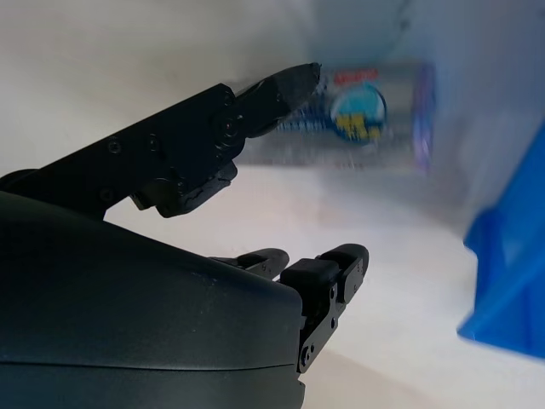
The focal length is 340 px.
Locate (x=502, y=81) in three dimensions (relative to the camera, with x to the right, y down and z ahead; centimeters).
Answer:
(10.6, -5.9, 15.7)

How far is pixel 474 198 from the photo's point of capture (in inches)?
8.50

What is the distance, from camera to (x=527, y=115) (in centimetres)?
16.5

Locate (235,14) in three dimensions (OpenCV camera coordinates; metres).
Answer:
(-0.025, -0.106, 0.185)

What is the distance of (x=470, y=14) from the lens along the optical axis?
0.479 ft

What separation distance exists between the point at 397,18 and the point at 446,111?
2.15 inches

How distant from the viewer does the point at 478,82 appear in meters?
0.161

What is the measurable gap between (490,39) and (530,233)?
0.286 ft

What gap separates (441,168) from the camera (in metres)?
0.207

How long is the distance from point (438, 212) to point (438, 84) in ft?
0.332

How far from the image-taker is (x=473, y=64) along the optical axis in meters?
0.156

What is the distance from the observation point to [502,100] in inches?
6.43

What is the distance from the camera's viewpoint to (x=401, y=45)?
0.162 metres

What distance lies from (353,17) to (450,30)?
0.046m

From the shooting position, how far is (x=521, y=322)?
19.8cm

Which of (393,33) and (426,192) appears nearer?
(393,33)

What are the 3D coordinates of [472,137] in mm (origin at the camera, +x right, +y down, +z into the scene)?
(107, -38, 184)

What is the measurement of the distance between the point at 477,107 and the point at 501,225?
68 millimetres

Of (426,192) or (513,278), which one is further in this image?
(426,192)

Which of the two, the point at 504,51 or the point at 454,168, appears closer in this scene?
the point at 504,51

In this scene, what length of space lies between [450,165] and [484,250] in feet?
0.177
